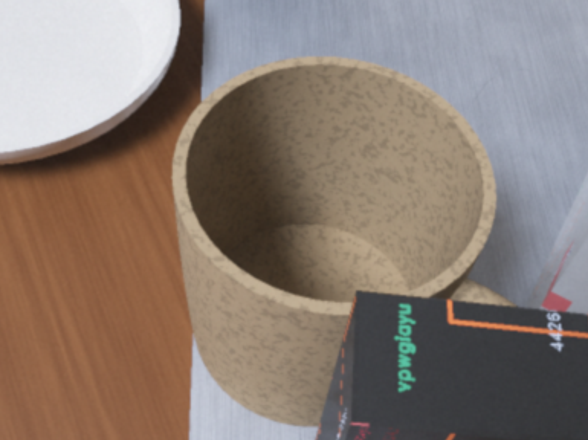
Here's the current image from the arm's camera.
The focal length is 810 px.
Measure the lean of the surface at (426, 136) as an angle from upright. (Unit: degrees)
1°
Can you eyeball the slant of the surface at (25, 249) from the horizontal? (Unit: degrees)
0°
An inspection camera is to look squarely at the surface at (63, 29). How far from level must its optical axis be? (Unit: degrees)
90°
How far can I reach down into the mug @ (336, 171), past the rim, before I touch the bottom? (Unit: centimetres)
7.4cm
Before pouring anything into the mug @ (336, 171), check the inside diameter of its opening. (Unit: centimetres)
7.5cm
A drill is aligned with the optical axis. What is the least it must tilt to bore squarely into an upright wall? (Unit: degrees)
55°
